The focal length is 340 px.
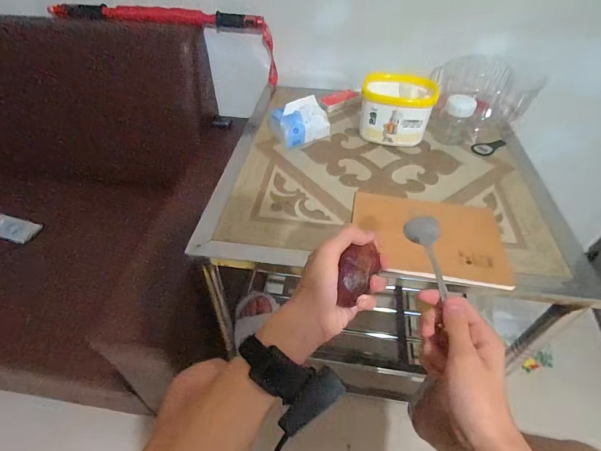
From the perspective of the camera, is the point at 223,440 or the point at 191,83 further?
the point at 191,83

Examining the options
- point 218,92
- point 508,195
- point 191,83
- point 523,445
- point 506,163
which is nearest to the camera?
point 523,445

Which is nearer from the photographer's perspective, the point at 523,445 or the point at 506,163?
the point at 523,445

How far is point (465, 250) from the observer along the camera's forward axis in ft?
1.853

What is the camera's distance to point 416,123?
736 millimetres

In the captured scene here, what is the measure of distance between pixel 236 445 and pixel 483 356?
240 millimetres

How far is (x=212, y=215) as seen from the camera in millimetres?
616

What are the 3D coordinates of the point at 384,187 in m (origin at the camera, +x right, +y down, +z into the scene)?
(0.167, -0.075, 0.679)

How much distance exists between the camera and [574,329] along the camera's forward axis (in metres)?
1.319

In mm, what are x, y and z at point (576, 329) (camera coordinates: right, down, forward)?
(1061, 399, 1307)

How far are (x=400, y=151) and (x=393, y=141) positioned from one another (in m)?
0.032

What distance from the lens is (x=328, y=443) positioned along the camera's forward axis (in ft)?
3.122

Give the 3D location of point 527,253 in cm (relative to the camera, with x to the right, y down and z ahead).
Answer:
(38.5, 4.7, 57.5)

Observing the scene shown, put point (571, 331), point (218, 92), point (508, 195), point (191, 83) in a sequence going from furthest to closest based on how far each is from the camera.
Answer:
1. point (571, 331)
2. point (218, 92)
3. point (191, 83)
4. point (508, 195)

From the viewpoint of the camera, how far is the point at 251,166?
0.728 m

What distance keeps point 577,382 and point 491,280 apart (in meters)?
1.184

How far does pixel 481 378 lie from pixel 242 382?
0.214 meters

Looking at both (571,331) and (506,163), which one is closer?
(506,163)

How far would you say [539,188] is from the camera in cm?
69.0

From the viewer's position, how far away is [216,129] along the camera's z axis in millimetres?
1009

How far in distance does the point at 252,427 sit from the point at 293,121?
61.1 centimetres

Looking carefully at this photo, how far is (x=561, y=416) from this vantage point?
4.378 ft

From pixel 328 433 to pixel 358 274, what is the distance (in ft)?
2.668
